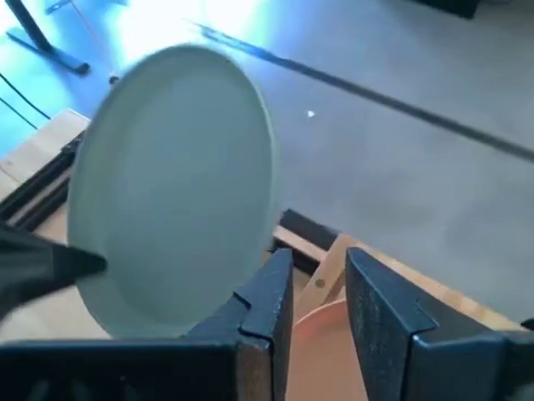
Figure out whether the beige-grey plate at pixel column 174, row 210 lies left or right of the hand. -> left
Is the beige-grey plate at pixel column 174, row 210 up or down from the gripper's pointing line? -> down
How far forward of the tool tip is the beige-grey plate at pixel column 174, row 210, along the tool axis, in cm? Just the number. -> 12.8
